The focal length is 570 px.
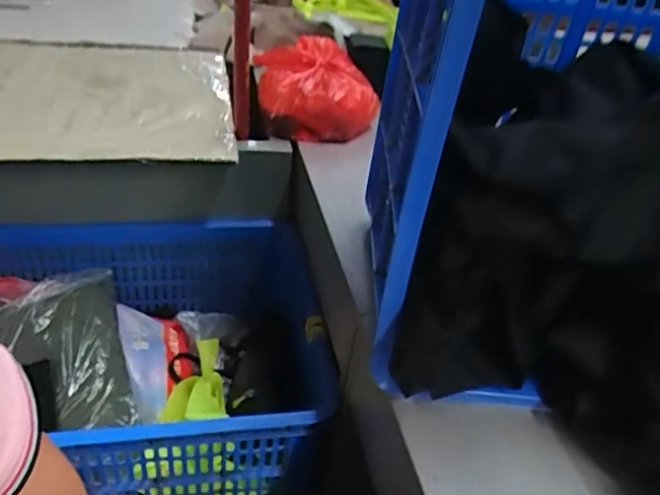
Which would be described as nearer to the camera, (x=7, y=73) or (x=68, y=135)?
(x=68, y=135)

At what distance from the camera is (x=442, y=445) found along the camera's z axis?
1.670ft

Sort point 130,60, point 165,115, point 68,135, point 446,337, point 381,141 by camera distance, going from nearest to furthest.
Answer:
point 446,337 → point 381,141 → point 68,135 → point 165,115 → point 130,60

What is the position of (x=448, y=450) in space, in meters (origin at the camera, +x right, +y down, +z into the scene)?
(0.105, 0.180, 0.505)

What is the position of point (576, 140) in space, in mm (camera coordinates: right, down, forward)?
(184, -80, 425)

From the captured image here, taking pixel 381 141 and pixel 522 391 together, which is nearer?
pixel 522 391

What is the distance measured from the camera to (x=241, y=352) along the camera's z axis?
1.016 m

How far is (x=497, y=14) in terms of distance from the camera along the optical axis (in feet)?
1.976

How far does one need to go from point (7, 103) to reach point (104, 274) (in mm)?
335

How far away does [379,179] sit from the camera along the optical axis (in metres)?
0.734

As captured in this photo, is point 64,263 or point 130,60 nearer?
point 64,263

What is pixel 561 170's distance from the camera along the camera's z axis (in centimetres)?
42.4

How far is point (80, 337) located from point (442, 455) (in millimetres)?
573

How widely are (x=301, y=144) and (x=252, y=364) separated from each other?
0.416 metres

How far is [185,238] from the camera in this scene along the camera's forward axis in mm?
944

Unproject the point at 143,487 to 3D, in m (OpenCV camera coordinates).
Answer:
(-0.231, 0.296, 0.705)

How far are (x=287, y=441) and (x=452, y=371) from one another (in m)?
0.285

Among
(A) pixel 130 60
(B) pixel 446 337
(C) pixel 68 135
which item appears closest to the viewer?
(B) pixel 446 337

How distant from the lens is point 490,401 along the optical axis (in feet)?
1.774

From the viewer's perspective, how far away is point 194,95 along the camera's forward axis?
0.981m

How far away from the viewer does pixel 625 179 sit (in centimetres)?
44.1

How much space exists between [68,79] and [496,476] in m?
0.915

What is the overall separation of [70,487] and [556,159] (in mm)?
391
